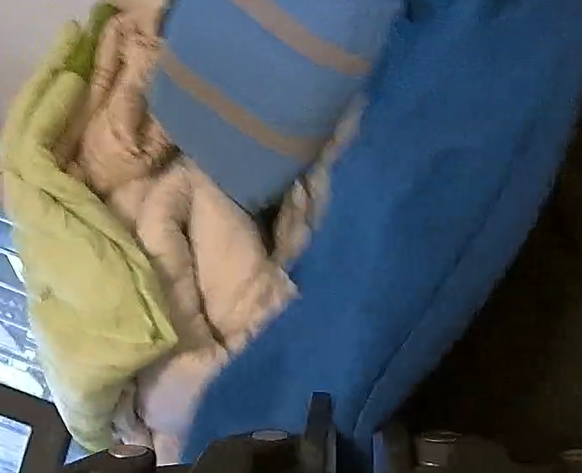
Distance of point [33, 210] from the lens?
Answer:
~43.2 in
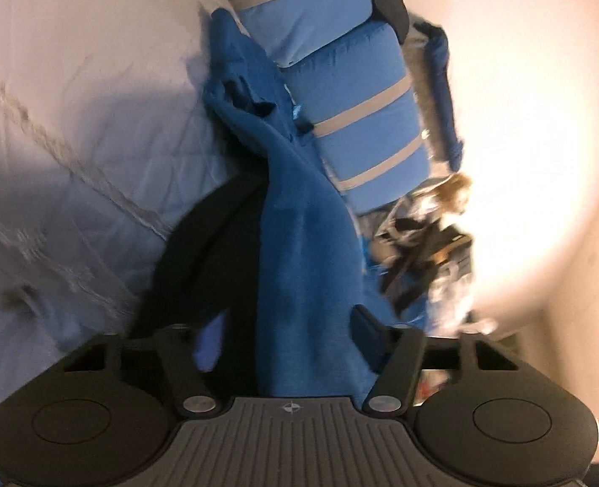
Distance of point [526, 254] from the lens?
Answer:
~81.2 in
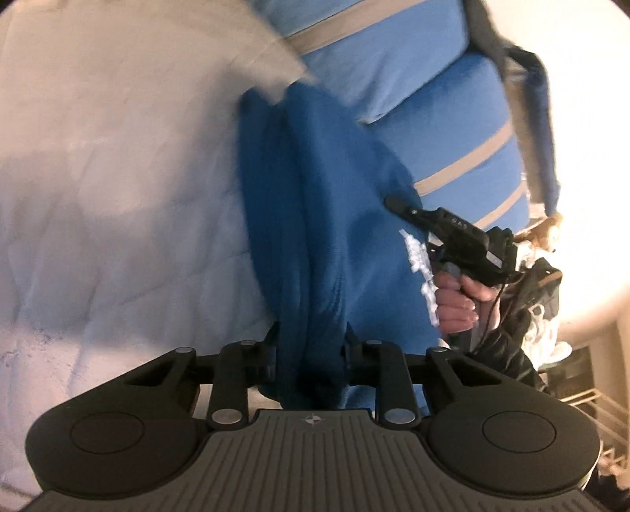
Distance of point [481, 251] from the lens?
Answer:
~11.5 in
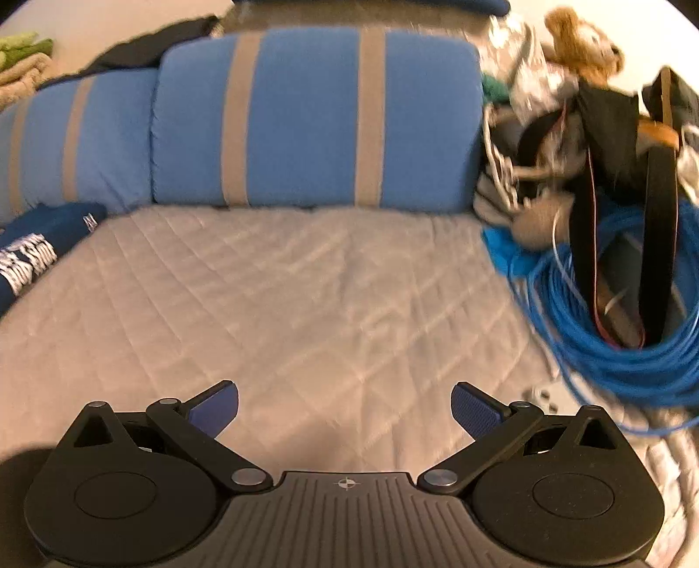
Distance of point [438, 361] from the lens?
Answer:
~10.9 in
